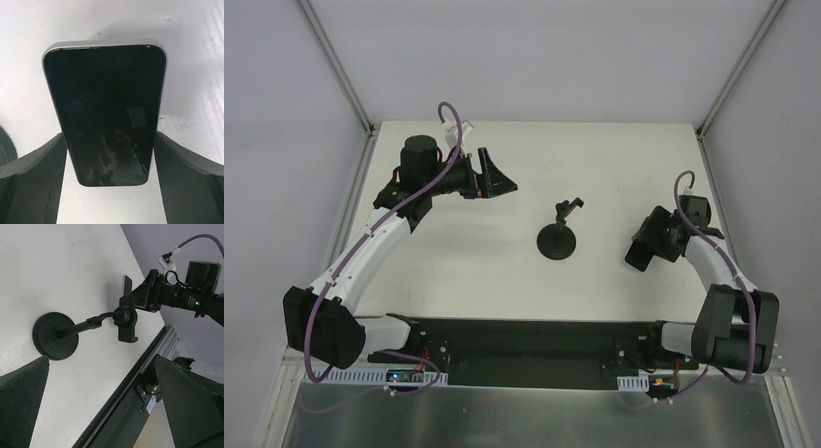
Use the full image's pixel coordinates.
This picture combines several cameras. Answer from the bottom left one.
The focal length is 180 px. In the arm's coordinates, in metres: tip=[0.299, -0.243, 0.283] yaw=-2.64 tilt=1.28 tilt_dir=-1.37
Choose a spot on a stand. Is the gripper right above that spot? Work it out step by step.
Stand: pixel (55, 336)
Spot straight below the gripper: (1, 376)
Gap right in the picture ≈ 0.094 m
Gap up in the picture ≈ 0.092 m
Picture right, in the arm's axes = (cos(yaw), sin(yaw)) = (cos(-2.64), sin(-2.64)) = (-0.877, -0.481)
Picture up, in the arm's axes = (-sin(yaw), cos(yaw)) = (0.481, -0.877)
Move = gap right × picture right + gap up × picture up = 0.094 × (-0.877, -0.481) + 0.092 × (0.481, -0.877) = (-0.038, -0.126) m
Goal = tip + move = (0.299, -0.243) + (-0.038, -0.126) = (0.261, -0.369) m
Distance to move = √((-0.038)² + (-0.126)²) = 0.132 m
Lined up (within 0.02 m)? 0.132 ≥ 0.02, so no
